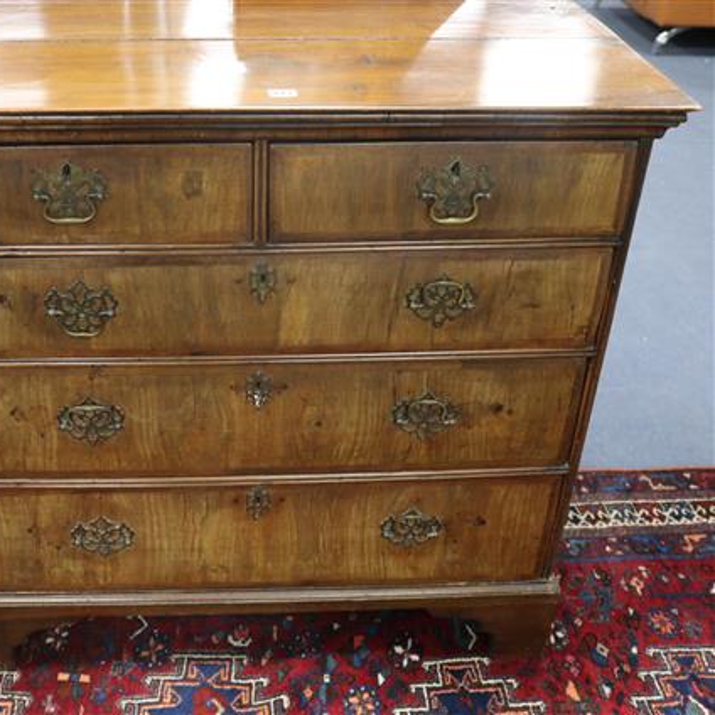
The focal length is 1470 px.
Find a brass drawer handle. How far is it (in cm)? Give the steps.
Location: (454, 193)
Endpoints: (427, 203), (489, 179)
Span in pixels = √((489 - 427)² + (203 - 179)²) = 66 px
Actual span ≈ 8.4 cm
Distance = focal length · actual span / span in pixels = 1470 · 8.4 / 66 = 187.1 cm
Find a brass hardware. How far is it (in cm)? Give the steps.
Location: (69, 194)
Endpoints: (32, 194), (108, 193)
Span in pixels = √((108 - 32)² + (194 - 193)²) = 76 px
Actual span ≈ 9.4 cm
Distance = focal length · actual span / span in pixels = 1470 · 9.4 / 76 = 181.8 cm
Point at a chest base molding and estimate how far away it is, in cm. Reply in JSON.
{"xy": [36, 614], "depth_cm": 225.6}
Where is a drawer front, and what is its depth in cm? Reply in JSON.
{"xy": [257, 304], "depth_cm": 194.1}
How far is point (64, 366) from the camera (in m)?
1.991
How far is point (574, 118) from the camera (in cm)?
179.6
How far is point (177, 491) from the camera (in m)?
2.131
